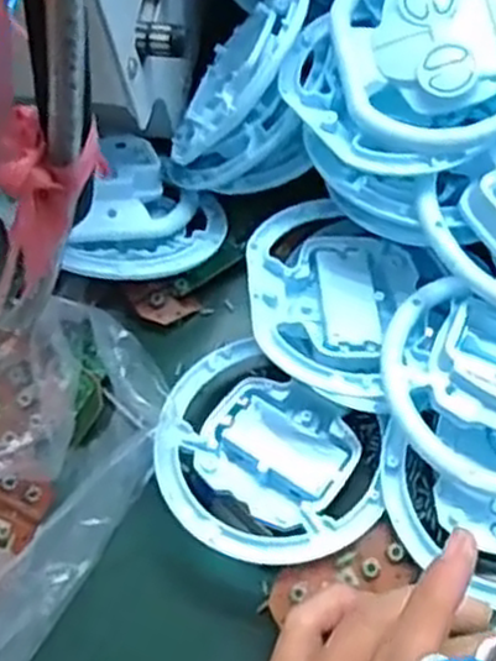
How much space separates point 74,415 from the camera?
0.408m

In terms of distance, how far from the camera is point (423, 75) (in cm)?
36.0

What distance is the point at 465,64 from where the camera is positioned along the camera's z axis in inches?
13.99

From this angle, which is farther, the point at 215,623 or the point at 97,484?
the point at 215,623

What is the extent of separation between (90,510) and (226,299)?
0.131m

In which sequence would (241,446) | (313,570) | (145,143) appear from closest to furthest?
(313,570) < (241,446) < (145,143)

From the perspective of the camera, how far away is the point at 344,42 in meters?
0.377

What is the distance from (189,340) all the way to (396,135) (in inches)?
5.59

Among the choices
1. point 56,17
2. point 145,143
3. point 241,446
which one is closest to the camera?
point 56,17

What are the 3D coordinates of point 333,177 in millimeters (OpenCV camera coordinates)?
(38, -68, 380)

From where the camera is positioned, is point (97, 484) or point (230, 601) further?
point (230, 601)

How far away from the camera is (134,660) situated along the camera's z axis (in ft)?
1.264

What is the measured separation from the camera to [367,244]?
409 millimetres

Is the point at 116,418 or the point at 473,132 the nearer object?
the point at 473,132

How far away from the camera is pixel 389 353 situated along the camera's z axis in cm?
36.6

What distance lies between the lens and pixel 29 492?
15.61 inches

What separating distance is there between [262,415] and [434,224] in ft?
0.381

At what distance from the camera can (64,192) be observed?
0.227 metres

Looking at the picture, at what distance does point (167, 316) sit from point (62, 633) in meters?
0.147

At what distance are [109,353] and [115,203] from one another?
0.077 metres

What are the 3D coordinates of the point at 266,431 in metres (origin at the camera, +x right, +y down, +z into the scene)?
(0.009, 0.045, 0.394)

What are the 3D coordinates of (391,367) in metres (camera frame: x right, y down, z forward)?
(0.061, 0.016, 0.364)

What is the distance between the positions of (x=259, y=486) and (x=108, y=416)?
80 millimetres
